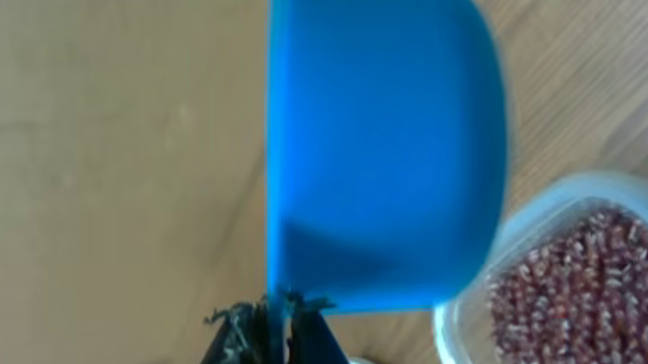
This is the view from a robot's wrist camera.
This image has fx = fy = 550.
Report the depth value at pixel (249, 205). Approximately 699 millimeters.
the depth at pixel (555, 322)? Around 284 millimeters.
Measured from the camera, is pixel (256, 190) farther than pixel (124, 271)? No
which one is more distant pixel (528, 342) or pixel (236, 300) Pixel (236, 300) is more distant.
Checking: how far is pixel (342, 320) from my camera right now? Roughly 541 millimeters from the viewpoint.
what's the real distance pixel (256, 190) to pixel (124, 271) My estimate is 268 millimeters.
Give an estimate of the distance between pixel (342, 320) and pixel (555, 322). That's roughly 282 millimeters.
